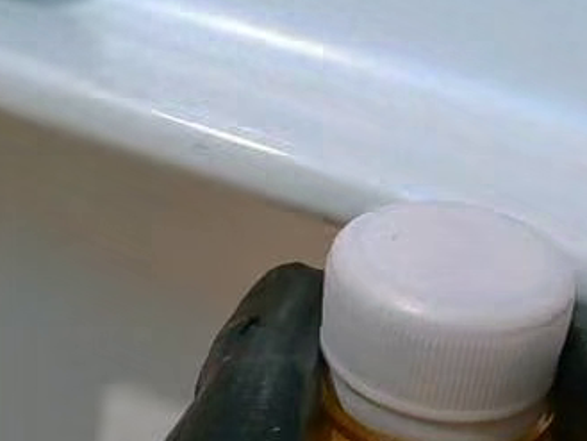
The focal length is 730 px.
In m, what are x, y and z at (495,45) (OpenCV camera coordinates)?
(0.036, -0.031, 0.128)

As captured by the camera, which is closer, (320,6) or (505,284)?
(505,284)

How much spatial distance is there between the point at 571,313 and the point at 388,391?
0.071ft

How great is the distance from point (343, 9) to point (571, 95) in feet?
0.146

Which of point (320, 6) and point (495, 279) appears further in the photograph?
point (320, 6)

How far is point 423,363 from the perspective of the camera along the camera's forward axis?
0.071 meters

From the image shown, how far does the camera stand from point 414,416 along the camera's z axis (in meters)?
0.074

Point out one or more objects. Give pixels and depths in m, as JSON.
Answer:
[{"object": "white cap", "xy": [445, 307], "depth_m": 0.070}]

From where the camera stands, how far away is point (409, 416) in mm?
74

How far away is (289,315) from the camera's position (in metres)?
0.081

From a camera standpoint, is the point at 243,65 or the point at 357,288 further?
the point at 243,65

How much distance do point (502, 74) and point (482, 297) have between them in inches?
2.69

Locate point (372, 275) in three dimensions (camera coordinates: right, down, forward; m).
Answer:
(0.008, 0.006, 0.075)

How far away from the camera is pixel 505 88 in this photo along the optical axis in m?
0.129

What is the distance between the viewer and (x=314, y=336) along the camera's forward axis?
7.9 centimetres

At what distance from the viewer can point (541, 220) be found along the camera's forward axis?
0.299 feet

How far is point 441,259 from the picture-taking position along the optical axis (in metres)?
0.078
